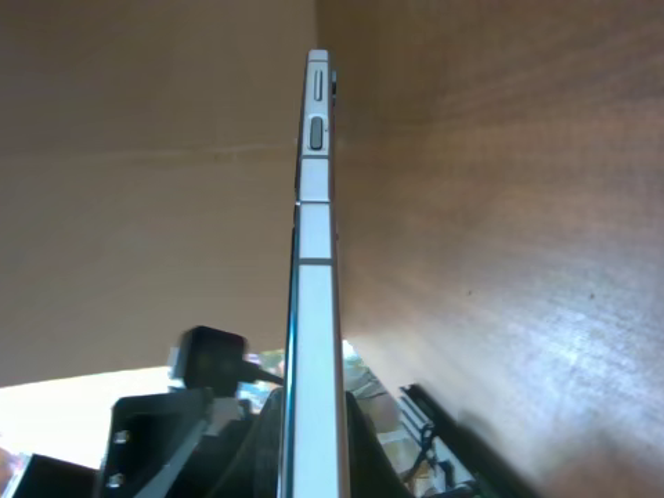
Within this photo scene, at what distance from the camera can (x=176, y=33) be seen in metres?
0.79

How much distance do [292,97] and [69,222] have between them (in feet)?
1.56

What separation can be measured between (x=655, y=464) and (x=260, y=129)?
0.76 meters

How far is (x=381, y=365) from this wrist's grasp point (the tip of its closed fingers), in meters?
0.64

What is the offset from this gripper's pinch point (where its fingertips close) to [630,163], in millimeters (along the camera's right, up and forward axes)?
(173, 83, 164)

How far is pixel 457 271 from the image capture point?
1.500 feet

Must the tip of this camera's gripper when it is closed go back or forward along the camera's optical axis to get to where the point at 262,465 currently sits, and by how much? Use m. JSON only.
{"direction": "back", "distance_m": 0.032}

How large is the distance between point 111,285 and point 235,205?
285 mm

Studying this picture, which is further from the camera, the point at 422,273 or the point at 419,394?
the point at 419,394

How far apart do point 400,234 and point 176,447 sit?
425 mm

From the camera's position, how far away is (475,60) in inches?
15.20

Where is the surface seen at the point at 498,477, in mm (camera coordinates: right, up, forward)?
(155, -213, 420)

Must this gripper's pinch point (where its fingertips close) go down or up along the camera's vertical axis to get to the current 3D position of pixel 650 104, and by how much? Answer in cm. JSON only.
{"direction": "up", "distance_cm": 11.2}

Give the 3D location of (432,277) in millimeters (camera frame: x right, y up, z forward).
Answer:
(114, -32, 513)

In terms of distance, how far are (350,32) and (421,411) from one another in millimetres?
539

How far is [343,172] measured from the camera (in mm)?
785

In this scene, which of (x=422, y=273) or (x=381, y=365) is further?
(x=381, y=365)

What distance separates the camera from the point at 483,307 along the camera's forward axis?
42.1cm

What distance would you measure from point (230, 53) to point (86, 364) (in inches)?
26.00

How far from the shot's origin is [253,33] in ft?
2.67

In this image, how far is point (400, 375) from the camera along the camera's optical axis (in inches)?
25.12

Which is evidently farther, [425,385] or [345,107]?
[345,107]

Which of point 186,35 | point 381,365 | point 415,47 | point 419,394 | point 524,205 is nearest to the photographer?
point 524,205

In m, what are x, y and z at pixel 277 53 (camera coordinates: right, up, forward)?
(-0.101, 0.363, 0.828)

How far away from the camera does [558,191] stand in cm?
31.3

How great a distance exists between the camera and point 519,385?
0.38 m

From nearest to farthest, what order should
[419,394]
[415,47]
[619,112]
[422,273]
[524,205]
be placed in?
[619,112] < [524,205] < [415,47] < [422,273] < [419,394]
